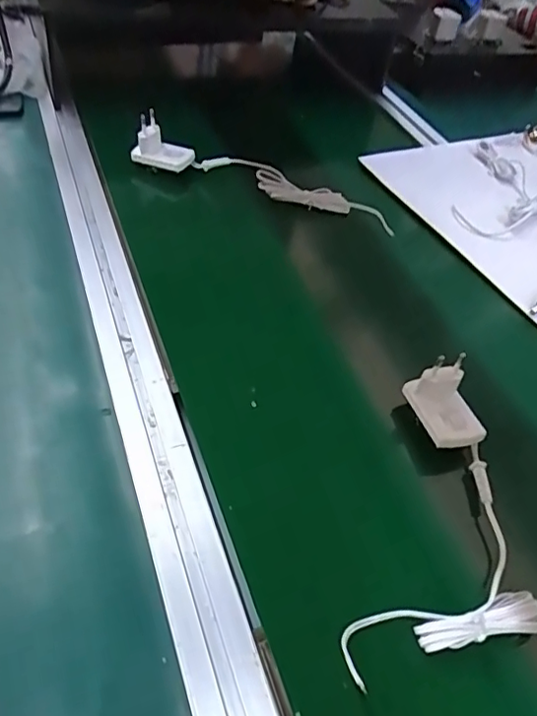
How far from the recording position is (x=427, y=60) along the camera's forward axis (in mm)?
848

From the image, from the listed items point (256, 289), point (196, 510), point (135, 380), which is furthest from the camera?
point (256, 289)

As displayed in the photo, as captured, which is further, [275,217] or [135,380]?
[275,217]

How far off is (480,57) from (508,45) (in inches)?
3.74

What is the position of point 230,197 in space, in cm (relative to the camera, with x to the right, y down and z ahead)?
(-4.3, -18.1, 64.3)

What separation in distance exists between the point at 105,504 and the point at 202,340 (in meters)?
0.471

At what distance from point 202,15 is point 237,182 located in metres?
0.361

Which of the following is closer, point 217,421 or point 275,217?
point 275,217

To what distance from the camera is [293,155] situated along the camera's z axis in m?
0.882

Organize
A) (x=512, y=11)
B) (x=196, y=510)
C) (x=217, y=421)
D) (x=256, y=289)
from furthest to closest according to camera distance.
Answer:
(x=512, y=11) > (x=217, y=421) > (x=256, y=289) > (x=196, y=510)

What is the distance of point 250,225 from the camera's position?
2.168ft

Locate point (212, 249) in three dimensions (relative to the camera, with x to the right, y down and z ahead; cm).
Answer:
(-7.1, -13.6, 71.7)

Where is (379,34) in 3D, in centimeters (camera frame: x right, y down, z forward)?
(15.5, -44.9, 79.7)

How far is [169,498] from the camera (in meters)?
0.357

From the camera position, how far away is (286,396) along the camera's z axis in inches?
29.95

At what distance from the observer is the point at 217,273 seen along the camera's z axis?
0.739m

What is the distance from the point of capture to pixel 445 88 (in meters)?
0.892

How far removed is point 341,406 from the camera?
770 mm

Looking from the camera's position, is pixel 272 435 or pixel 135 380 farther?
pixel 272 435

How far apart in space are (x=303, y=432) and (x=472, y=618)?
481 millimetres

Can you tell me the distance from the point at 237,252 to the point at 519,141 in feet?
1.385

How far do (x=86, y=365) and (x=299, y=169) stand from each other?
0.599 m

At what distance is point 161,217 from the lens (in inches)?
27.97
